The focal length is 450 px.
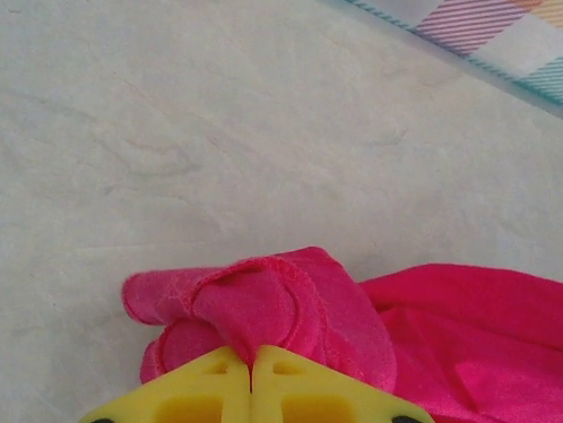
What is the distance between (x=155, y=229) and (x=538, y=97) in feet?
1.841

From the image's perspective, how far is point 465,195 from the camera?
0.522m

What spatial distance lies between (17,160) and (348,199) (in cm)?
30.4

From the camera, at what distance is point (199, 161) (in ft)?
1.313

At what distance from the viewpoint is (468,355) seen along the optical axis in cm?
32.0

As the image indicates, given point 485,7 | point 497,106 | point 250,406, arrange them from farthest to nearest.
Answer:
point 497,106, point 485,7, point 250,406

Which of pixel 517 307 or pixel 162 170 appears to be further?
pixel 162 170

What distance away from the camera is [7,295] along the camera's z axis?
314 millimetres

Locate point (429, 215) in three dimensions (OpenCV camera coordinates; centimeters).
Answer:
(15.9, 0.4, 49.4)

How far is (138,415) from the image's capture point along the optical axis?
0.215 ft

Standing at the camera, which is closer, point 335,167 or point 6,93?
point 6,93

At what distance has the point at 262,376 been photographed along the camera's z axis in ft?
0.250

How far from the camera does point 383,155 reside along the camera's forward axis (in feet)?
1.600

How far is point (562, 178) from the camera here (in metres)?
0.598

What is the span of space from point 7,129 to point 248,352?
345 mm

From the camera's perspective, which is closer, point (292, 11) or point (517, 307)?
point (517, 307)

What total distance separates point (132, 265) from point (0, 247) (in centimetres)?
9.9

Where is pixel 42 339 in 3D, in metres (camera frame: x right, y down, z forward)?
(-0.178, 0.096, 0.318)

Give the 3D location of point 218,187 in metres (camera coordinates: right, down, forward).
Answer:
(-0.058, -0.022, 0.402)

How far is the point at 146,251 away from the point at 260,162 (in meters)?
0.137

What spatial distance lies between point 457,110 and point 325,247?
0.260 meters

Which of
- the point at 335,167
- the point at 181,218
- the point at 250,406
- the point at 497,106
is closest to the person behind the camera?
the point at 250,406

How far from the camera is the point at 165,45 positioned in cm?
41.2
